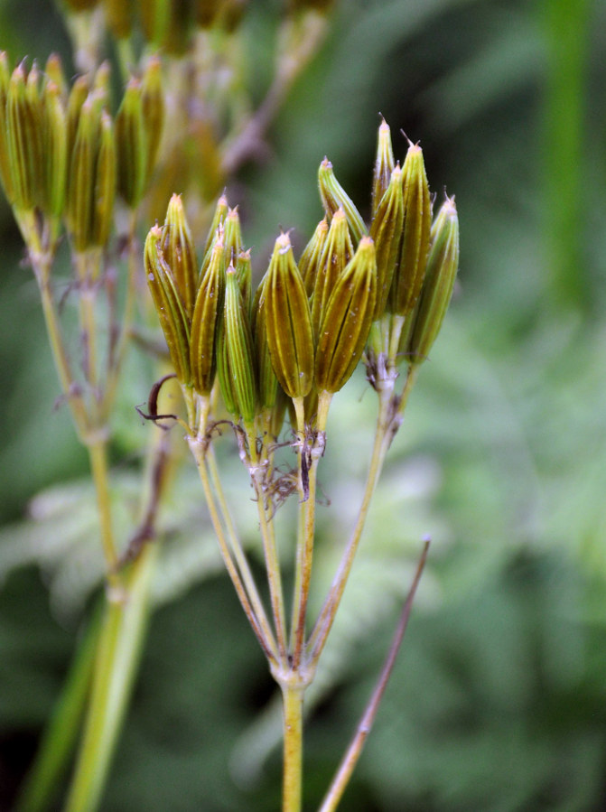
Question: What's the end-to-end length of the brown-tipped seed pod at 412,234?
Answer: 17mm

Question: Estimate the camera's range to the brown-tipped seed pod at 412,234.
Answer: 126mm

Question: Can the hand, opened 60mm, get around the immature fruit cluster at 307,293?
Answer: yes

